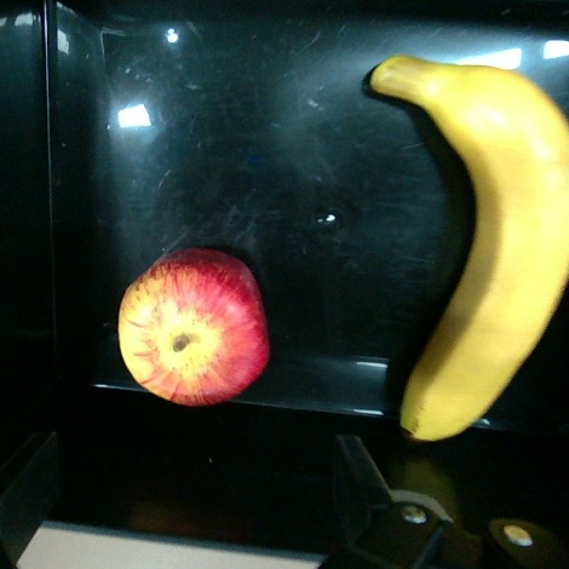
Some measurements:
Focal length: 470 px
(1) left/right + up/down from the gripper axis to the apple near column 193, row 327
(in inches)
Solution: Move 0.1 in left and 1.6 in up.
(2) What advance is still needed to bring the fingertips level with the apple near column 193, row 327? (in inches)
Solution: Something like 1.5 in.
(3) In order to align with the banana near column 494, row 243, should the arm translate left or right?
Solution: Going by the photo, right.
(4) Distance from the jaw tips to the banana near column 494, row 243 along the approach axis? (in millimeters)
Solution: About 52 mm, forward only.
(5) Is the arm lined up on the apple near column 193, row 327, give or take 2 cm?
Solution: No
